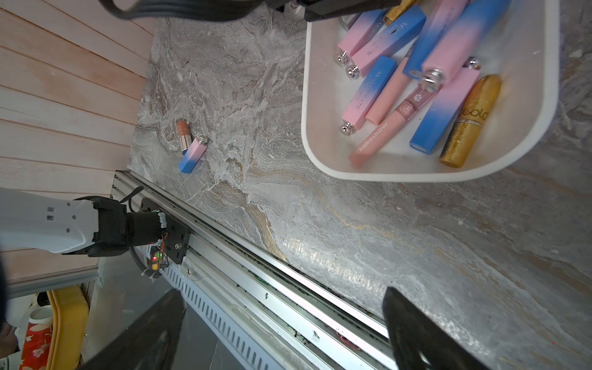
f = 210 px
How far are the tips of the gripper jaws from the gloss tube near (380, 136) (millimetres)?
Something like 184 mm.
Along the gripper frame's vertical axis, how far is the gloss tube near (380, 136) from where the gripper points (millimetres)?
It's 31 mm up.
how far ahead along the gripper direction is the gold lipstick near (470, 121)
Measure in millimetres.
117 mm more.
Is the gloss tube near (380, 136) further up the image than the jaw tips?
Yes.
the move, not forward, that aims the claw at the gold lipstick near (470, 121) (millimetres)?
Correction is 156 mm right and 53 mm up.
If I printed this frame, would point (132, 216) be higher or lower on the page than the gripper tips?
In the frame, point (132, 216) appears higher than the gripper tips.
